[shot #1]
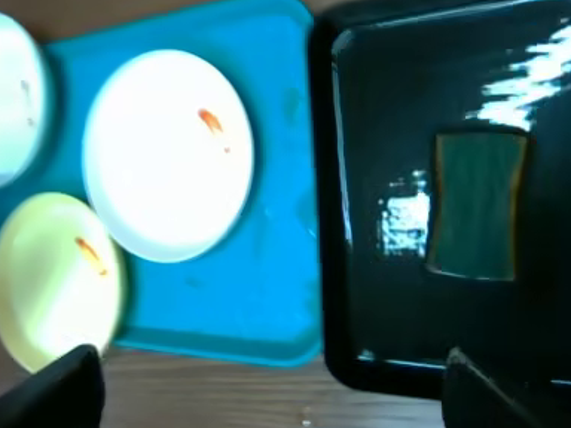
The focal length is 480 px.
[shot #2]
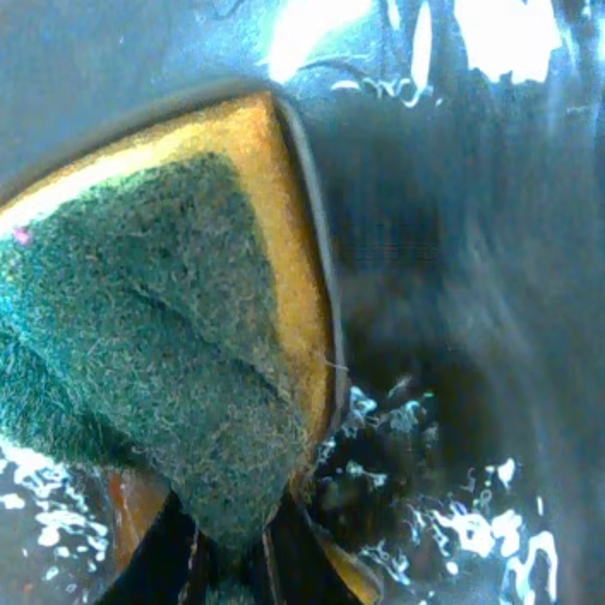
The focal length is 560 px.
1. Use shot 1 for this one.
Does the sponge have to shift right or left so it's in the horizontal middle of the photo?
left
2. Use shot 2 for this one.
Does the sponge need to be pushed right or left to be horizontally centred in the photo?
right
